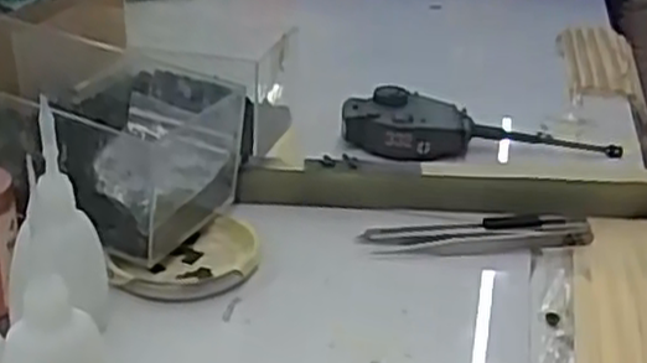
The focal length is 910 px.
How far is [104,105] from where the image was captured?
0.549 meters

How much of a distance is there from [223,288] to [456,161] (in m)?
0.222

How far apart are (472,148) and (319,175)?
138 mm

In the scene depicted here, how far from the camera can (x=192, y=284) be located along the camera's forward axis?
45.3 centimetres

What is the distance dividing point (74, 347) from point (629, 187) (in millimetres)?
347

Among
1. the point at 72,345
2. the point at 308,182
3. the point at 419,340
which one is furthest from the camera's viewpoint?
the point at 308,182

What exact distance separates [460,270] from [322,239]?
0.079m

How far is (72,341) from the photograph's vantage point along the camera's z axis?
1.063 ft

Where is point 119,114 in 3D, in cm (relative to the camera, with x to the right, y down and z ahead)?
(-12.1, -4.0, 53.6)

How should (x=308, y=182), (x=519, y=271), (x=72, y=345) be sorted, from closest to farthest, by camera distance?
(x=72, y=345) < (x=519, y=271) < (x=308, y=182)

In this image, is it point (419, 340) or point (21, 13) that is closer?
point (419, 340)

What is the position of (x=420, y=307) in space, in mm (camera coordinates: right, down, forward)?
(49, 63, 458)

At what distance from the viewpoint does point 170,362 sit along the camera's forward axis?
407 millimetres

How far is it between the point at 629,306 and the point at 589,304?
0.74 inches

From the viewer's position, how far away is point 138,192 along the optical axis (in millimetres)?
463

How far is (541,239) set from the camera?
0.508 metres

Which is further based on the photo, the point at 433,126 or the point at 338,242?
the point at 433,126

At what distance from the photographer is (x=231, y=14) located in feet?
3.437

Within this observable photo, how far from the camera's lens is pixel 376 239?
0.510m

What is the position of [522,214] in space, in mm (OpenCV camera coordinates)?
(115, 19, 529)

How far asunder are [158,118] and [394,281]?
0.167 meters

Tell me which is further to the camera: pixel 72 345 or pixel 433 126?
pixel 433 126

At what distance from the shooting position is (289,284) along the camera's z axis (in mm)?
472
